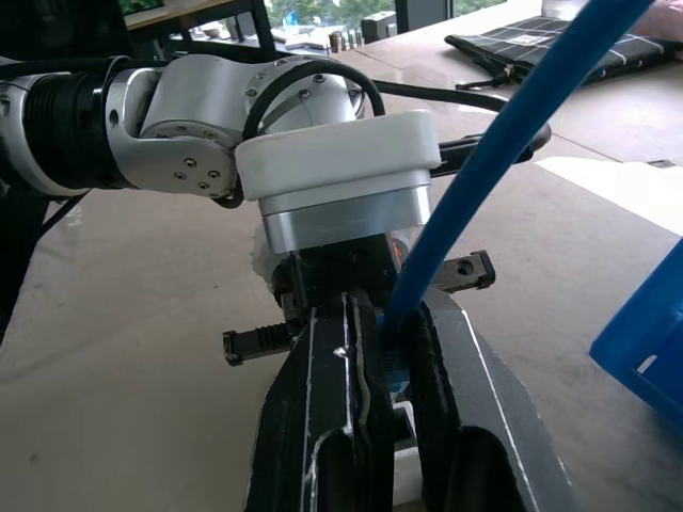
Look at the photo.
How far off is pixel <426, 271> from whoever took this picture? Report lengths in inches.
around 2.8 in
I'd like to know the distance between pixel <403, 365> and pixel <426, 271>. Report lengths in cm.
around 2.1 cm
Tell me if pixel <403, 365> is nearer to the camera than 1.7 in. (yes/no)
no
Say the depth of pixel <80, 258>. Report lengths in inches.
around 13.5 in
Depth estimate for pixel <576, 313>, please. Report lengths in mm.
around 214 mm
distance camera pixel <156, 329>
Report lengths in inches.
around 10.1 in
